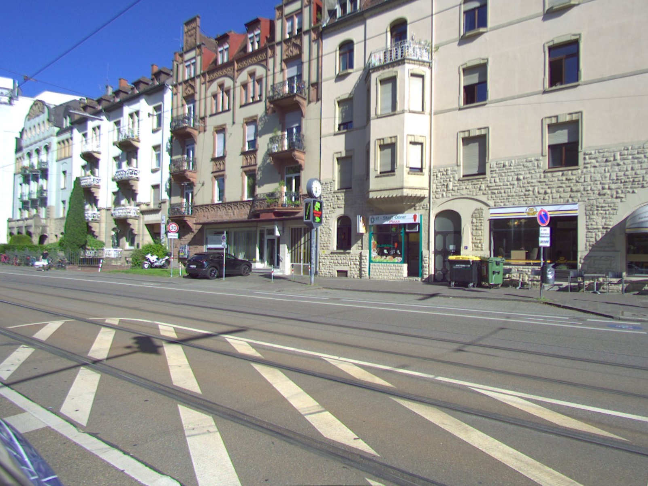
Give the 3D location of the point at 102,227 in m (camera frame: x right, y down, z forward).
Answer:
(-22.71, -1.54, 42.25)

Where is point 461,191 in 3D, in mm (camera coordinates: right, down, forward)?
(6744, -2450, 19545)

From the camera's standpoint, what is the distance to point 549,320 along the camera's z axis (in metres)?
9.93

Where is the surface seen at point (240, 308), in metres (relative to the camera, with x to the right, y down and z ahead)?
(-2.33, 1.80, 11.44)

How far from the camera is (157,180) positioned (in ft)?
120

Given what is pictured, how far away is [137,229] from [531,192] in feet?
108

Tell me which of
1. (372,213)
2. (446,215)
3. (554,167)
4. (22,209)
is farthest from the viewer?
(22,209)

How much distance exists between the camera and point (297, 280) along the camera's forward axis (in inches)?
896

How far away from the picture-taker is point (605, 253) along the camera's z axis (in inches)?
625

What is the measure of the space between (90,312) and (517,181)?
56.1ft

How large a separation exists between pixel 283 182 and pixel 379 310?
16.9 m

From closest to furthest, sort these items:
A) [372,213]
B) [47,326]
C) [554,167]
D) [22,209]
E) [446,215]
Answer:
[47,326]
[554,167]
[446,215]
[372,213]
[22,209]

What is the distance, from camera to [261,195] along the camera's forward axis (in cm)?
2815

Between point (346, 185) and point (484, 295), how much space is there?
11.4 m

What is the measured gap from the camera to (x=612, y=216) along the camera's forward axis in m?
15.8

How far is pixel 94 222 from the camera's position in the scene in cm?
4228

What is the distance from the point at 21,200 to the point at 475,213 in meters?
58.9

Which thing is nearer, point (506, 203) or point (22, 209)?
point (506, 203)

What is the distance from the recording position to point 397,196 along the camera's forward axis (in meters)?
20.6

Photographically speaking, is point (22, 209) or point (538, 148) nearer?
point (538, 148)

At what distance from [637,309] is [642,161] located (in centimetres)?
708

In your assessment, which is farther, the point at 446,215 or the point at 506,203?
the point at 446,215

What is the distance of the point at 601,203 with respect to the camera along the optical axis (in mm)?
16045
